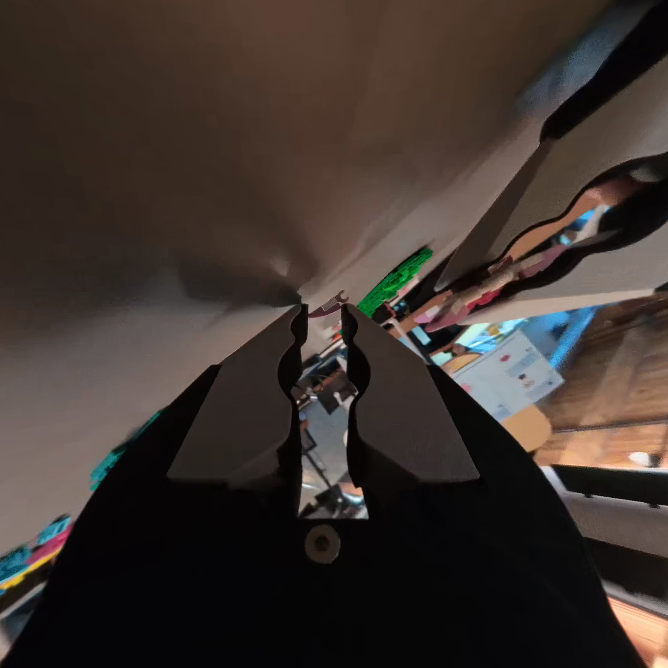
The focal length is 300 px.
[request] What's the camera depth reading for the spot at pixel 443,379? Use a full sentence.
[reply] As far as I can tell, the spot at pixel 443,379 is 3.6 inches from the camera.
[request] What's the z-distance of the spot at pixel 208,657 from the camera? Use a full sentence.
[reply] The distance from the camera to the spot at pixel 208,657 is 1.5 inches.
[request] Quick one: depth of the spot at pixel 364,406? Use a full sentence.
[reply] The spot at pixel 364,406 has a depth from the camera of 3.2 inches.
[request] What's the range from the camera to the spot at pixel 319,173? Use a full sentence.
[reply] The distance from the camera to the spot at pixel 319,173 is 2.8 inches.
